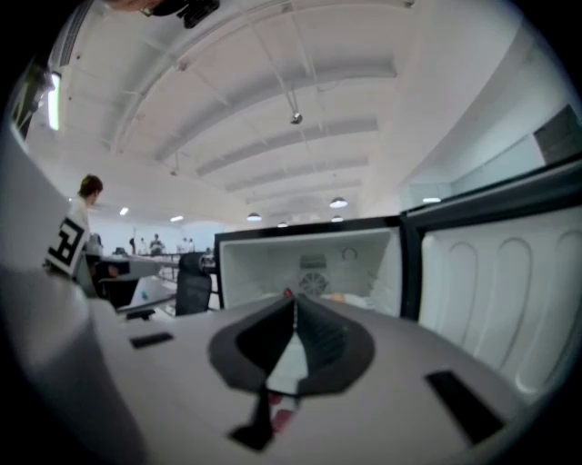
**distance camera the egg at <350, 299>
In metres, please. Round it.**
0.37

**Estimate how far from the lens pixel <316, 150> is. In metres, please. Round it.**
3.19

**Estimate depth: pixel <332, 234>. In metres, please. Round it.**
0.24

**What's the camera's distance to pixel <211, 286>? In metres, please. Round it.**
0.74

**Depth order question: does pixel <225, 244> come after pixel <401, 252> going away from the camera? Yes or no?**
yes

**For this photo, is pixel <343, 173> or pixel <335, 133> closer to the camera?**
pixel <335, 133>

